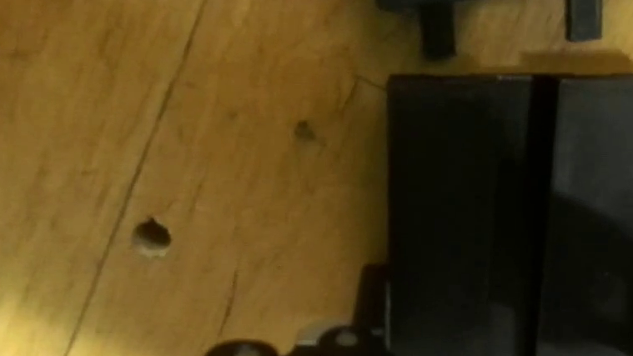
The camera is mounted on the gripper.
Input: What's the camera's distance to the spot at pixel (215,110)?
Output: about 15.3 cm
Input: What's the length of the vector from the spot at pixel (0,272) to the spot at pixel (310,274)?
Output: about 7.9 cm
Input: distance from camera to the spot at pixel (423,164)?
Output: about 13.0 cm
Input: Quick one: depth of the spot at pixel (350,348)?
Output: about 11.6 cm
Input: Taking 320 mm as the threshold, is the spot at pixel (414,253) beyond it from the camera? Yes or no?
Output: no
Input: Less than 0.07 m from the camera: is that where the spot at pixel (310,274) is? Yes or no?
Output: no
